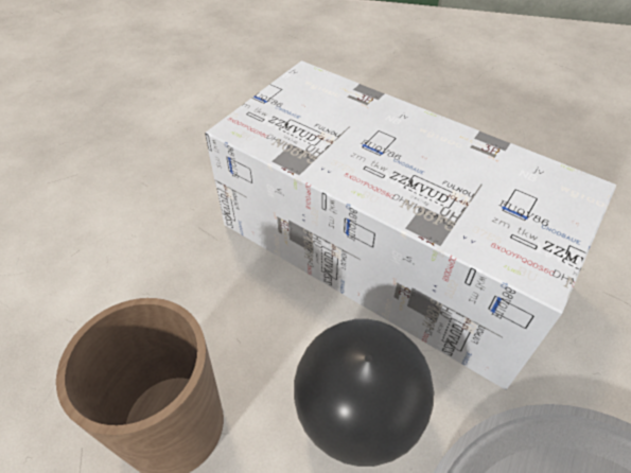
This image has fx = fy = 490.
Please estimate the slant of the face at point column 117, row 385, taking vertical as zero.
3°
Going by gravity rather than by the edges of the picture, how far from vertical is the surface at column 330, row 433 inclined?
26°
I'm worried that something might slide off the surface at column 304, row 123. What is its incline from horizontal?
0°
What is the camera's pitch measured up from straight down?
39°
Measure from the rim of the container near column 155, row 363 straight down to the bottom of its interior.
7 centimetres
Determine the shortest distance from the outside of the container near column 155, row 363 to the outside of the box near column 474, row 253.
9 centimetres
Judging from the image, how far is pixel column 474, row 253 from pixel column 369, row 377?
7 centimetres
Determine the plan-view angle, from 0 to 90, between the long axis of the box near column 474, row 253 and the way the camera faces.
55°
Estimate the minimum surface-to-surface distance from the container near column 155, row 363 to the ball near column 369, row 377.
4 centimetres
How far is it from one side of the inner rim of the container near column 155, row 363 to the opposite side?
5 centimetres
